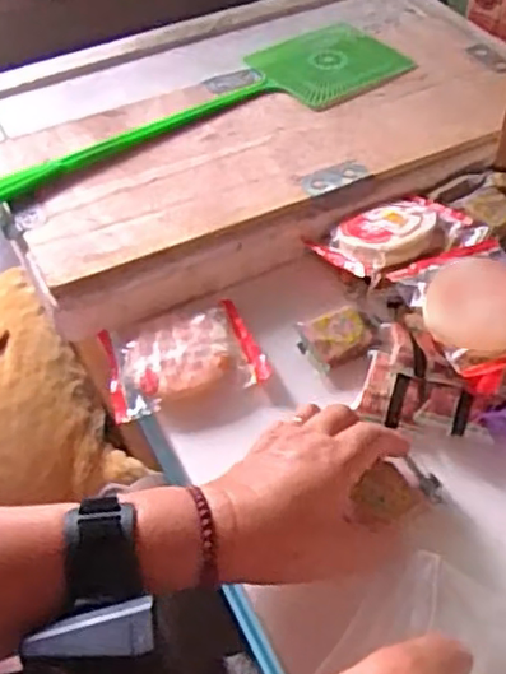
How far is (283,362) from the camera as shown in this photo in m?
0.60

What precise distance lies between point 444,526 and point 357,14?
627 millimetres

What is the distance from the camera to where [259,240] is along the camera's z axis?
0.66 metres

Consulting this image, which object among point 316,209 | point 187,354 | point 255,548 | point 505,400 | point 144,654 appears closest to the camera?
point 144,654

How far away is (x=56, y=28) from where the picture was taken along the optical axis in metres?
1.83

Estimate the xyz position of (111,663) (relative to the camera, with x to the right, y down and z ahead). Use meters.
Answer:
(-0.066, 0.152, 0.390)

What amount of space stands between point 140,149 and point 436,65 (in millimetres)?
321

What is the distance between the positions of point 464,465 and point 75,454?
31.5 cm

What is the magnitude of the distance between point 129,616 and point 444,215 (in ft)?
1.29

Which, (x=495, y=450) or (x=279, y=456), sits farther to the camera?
(x=495, y=450)

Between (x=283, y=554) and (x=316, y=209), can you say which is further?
(x=316, y=209)

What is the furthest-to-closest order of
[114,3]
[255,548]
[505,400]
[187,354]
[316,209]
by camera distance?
[114,3] > [316,209] > [187,354] > [505,400] > [255,548]

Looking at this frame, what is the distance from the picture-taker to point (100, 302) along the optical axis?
61.2cm

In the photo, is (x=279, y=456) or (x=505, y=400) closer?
(x=279, y=456)

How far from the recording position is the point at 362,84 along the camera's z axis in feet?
2.57

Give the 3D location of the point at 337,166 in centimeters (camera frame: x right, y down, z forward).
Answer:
(7.3, -14.8, 69.4)

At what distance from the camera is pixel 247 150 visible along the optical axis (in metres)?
0.72

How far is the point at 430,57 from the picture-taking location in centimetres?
82.2

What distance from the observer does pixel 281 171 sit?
27.55 inches

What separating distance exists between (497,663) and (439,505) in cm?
9.8

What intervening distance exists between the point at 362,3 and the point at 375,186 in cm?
35.2

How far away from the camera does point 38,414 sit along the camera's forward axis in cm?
68.3

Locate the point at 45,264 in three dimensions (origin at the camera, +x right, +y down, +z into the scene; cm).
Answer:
(-16.3, -5.7, 63.0)
